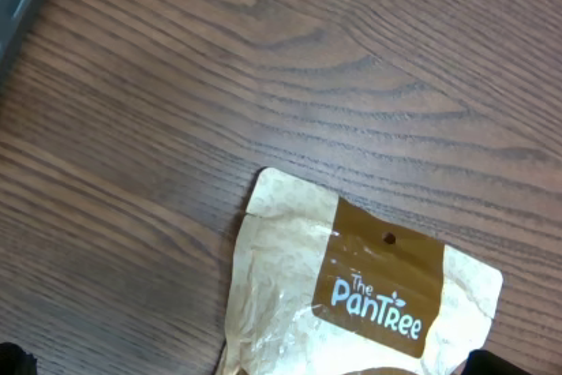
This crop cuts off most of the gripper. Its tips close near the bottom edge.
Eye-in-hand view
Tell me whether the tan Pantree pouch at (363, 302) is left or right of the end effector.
right
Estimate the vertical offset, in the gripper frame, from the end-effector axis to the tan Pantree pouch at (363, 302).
2.4 inches down
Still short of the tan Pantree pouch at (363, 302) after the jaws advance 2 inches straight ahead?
yes
